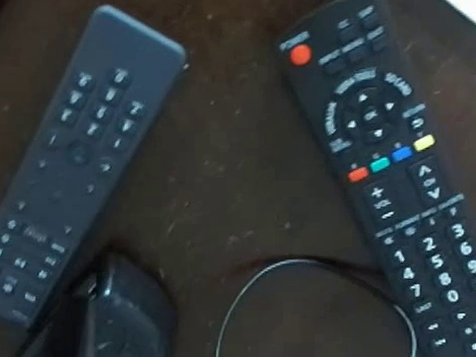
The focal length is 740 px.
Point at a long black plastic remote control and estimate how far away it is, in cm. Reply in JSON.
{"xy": [125, 68], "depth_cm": 33.4}
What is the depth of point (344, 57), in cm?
32.8
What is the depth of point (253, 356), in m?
0.42
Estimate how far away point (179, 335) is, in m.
0.42
